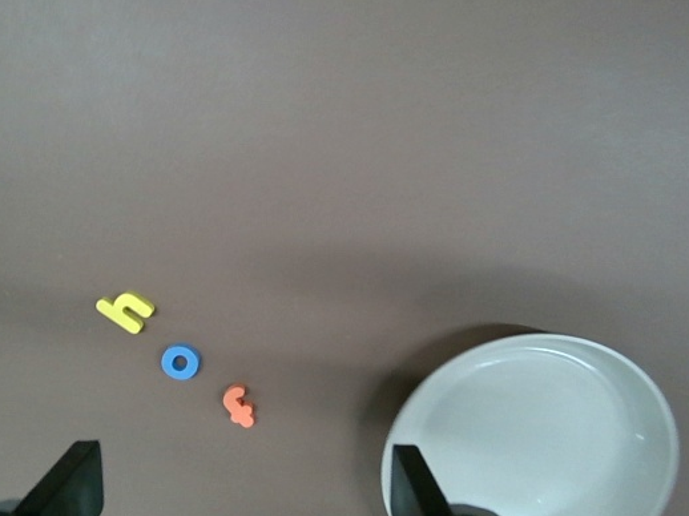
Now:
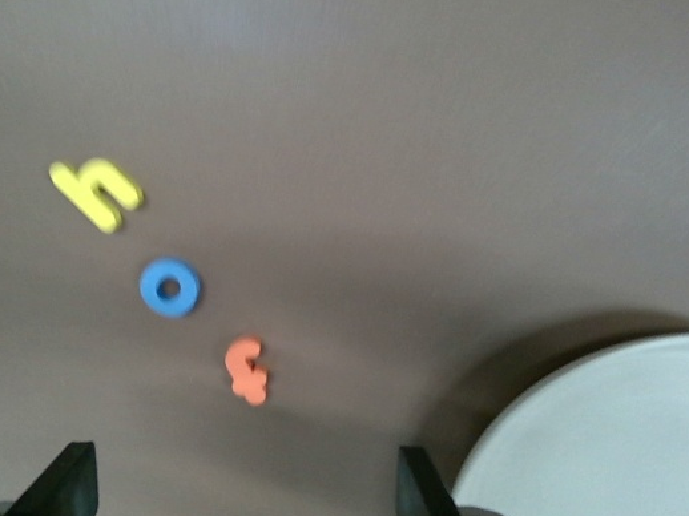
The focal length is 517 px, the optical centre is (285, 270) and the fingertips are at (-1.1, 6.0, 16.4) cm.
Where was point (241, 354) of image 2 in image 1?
[233, 396]
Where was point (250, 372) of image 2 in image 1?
[241, 406]
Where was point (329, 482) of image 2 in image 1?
[306, 471]
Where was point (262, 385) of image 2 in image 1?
[250, 413]
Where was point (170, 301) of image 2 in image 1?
[182, 370]
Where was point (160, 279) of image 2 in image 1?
[173, 358]
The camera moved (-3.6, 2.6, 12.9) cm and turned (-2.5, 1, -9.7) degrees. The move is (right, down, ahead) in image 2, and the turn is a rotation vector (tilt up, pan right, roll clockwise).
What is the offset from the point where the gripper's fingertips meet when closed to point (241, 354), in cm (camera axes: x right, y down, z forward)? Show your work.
Match in image 1: (233, 396)
Lens distortion: small
With the camera's turn undone = (233, 396) rotated by (2.5, -1, 9.7) degrees = (206, 361)
Parallax in x = 206 − 241 = -35 px
Pixels from centre = 206 − 285 = -79 px
Depth = (focal length × move right − pixels from centre × move ahead) ÷ parallax = (517 × (-3.6) − (-79) × 12.9) ÷ (-35) = (-1861.2 − (-1019.1)) ÷ (-35) = -842.1 ÷ (-35) = 24.1 cm
Right of the camera = (x − centre x) × depth ÷ focal length = (241 − 285) × 24.1 ÷ 517 = -2.1 cm
Down from the camera = (y − centre y) × depth ÷ focal length = (354 − 270) × 24.1 ÷ 517 = 3.9 cm
Offset = (right, down, depth) − fingertips = (-2.1, 3.9, 24.1) − (-1.1, 6.0, 16.4) = (-1.0, -2.1, 7.7) cm
Would the fingertips close on that exact spot? no
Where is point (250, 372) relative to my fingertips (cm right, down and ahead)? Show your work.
Match in image 1: (241, 406)
Lens distortion: small
With the camera's turn undone = (241, 406) rotated by (2.5, -1, 9.7) degrees = (212, 372)
Parallax in x = 212 − 250 = -38 px
Pixels from centre = 212 − 285 = -73 px
Depth = (focal length × move right − pixels from centre × move ahead) ÷ parallax = (517 × (-3.6) − (-73) × 12.9) ÷ (-38) = (-1861.2 − (-941.7)) ÷ (-38) = -919.5 ÷ (-38) = 24.2 cm
Right of the camera = (x − centre x) × depth ÷ focal length = (250 − 285) × 24.2 ÷ 517 = -1.6 cm
Down from the camera = (y − centre y) × depth ÷ focal length = (372 − 270) × 24.2 ÷ 517 = 4.8 cm
Offset = (right, down, depth) − fingertips = (-1.6, 4.8, 24.2) − (-1.1, 6.0, 16.4) = (-0.5, -1.2, 7.8) cm
Would the fingertips close on that exact spot? no
